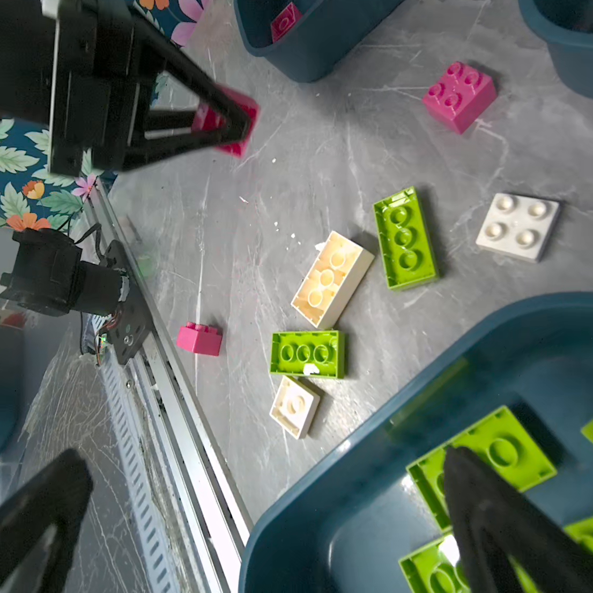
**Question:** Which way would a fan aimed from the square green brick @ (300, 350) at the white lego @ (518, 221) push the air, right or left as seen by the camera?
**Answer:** right

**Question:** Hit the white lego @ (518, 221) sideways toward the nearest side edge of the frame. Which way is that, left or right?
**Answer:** right

